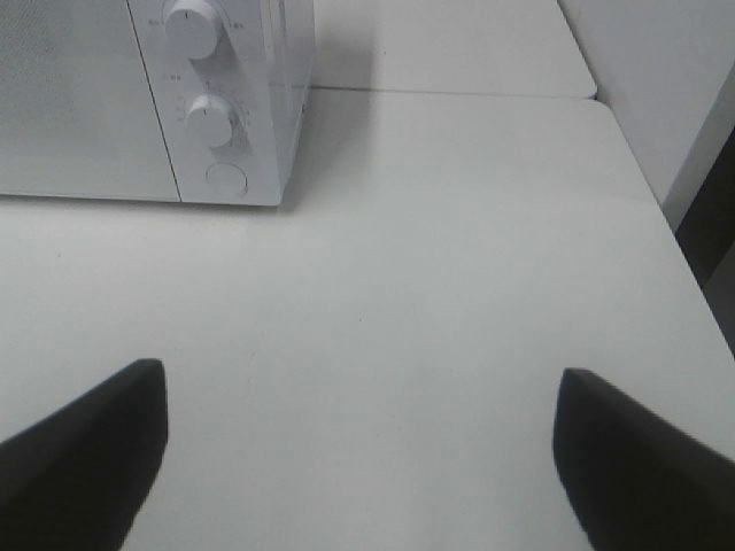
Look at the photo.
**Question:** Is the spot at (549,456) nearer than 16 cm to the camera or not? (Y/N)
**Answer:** N.

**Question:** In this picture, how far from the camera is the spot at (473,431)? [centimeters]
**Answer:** It's about 38.9 cm away.

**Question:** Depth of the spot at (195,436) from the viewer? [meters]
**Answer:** That's 0.383 m.

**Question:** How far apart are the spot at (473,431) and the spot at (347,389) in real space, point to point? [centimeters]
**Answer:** Looks like 9.1 cm.

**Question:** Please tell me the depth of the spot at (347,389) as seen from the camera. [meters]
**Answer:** 0.410 m, roughly.

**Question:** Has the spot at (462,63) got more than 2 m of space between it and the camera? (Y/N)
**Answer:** N.

